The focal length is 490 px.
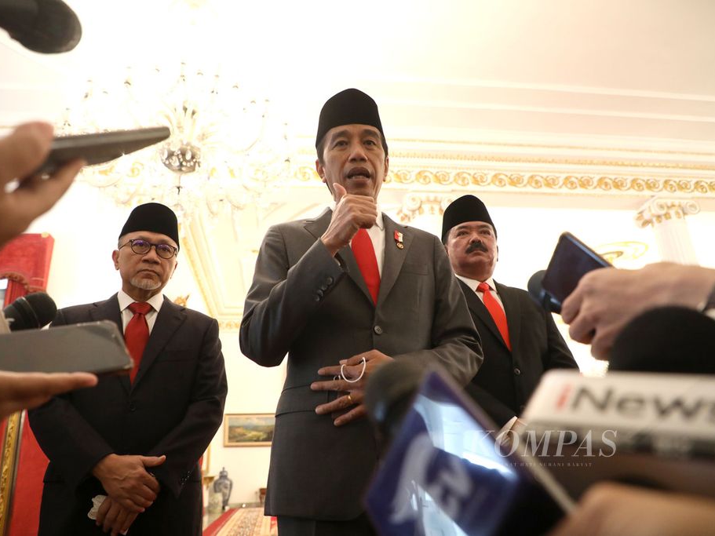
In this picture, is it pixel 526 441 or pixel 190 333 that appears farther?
pixel 190 333

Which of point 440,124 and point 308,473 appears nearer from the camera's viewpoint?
point 308,473

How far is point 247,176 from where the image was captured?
421 centimetres

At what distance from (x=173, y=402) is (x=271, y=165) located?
263cm

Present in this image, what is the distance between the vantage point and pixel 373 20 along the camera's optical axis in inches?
174

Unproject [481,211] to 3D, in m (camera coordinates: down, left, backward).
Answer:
(-0.30, -0.65, -2.59)

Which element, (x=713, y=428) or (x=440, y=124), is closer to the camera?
(x=713, y=428)

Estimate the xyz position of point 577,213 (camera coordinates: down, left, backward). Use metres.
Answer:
(-0.89, -3.59, -8.06)

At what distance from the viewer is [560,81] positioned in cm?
539

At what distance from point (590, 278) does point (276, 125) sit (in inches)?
149

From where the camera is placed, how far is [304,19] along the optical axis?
14.5 ft

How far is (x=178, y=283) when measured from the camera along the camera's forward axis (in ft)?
25.2

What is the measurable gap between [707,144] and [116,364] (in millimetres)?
7928

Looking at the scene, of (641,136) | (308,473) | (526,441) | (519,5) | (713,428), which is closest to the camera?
(713,428)

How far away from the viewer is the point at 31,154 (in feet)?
1.67

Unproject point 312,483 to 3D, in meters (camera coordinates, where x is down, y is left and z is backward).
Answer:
(0.52, 0.11, -1.18)

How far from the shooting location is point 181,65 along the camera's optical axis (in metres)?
3.75

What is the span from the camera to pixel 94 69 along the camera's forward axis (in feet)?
15.2

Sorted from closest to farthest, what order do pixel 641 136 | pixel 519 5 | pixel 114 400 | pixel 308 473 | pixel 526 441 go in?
pixel 526 441
pixel 308 473
pixel 114 400
pixel 519 5
pixel 641 136

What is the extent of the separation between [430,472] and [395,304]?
1.12 meters

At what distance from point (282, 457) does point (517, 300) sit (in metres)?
1.42

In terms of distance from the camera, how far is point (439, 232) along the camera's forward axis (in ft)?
18.9

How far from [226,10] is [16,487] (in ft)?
15.9
